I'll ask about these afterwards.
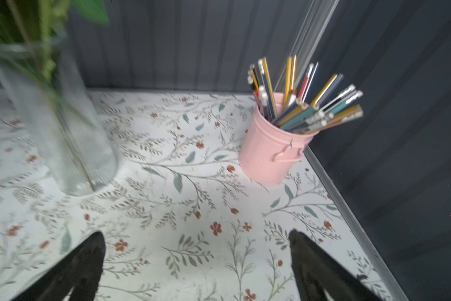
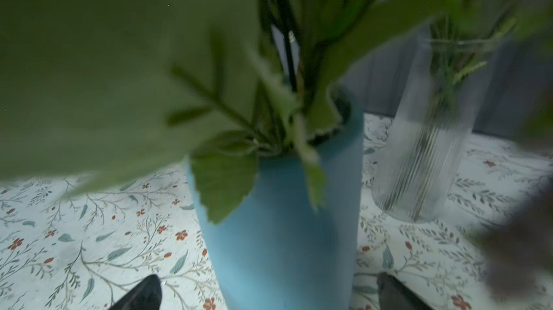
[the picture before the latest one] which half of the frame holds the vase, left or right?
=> left
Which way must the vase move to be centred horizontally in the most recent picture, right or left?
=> left
